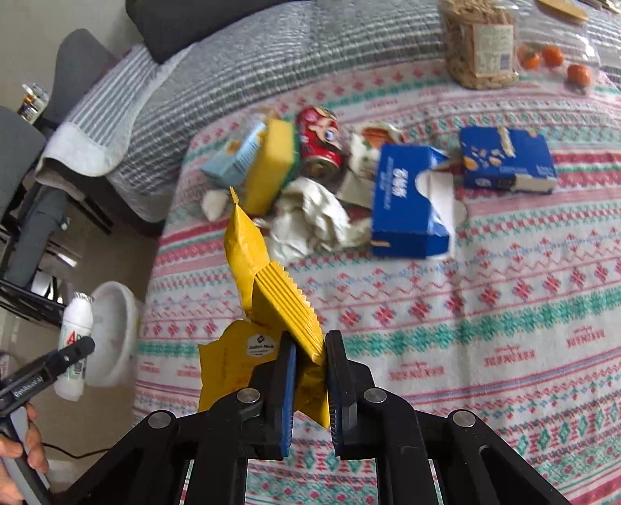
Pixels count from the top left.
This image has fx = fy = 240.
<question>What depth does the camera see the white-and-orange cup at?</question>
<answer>I can't tell, because I don't see any white-and-orange cup.</answer>
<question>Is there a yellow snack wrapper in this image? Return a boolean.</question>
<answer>true</answer>
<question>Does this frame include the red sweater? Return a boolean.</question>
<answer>false</answer>
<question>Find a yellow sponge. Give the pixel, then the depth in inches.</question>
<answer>(272, 167), 10 inches</answer>
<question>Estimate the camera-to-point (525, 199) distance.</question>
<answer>About 8 inches.</answer>
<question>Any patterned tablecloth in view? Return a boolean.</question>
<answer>true</answer>
